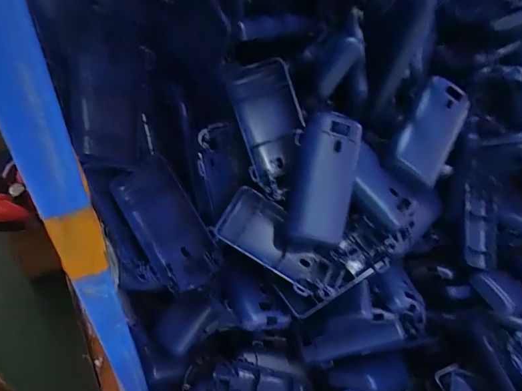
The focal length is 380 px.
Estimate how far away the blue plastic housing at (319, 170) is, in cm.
26.9
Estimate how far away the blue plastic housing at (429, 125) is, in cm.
29.5
